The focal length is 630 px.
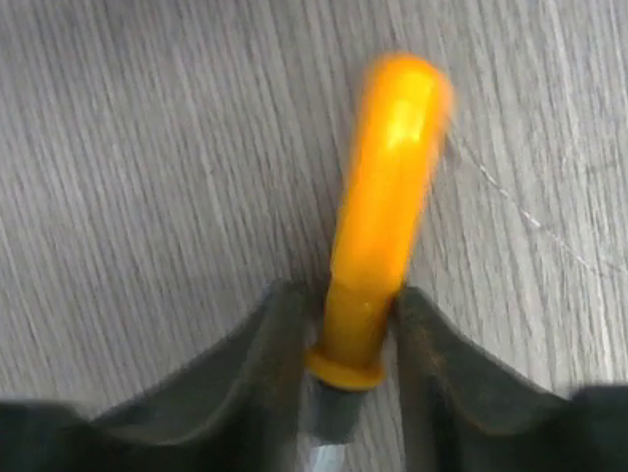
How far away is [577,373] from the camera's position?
0.499ft

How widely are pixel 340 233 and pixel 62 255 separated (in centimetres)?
6.9

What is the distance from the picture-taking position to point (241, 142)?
0.481 ft

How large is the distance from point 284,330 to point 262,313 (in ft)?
0.04

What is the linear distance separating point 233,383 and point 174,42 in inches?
3.46

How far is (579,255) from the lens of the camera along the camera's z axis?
146mm

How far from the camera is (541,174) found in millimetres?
143

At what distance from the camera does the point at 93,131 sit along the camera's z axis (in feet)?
0.49

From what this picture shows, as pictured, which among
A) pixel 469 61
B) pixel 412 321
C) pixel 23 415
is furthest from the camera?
pixel 469 61

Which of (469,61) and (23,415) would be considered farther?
(469,61)

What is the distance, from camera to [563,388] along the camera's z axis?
15.3 cm

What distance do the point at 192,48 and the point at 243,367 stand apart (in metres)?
0.08

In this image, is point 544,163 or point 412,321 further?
point 544,163

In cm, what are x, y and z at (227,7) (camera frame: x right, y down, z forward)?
(-1.9, -5.1, 14.0)

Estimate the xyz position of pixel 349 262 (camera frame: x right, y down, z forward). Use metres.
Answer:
(0.008, 0.006, 0.133)

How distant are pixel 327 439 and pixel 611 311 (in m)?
0.08

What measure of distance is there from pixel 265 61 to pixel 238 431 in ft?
0.31

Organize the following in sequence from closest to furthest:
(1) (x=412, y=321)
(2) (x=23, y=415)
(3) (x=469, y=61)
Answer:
(2) (x=23, y=415) < (1) (x=412, y=321) < (3) (x=469, y=61)

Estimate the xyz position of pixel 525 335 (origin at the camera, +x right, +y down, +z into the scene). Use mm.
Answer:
(52, 25, 151)

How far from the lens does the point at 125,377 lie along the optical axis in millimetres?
161

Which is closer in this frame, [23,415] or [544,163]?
[23,415]

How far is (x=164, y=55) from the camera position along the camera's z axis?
14.4 centimetres

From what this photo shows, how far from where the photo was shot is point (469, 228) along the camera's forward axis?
0.481 ft
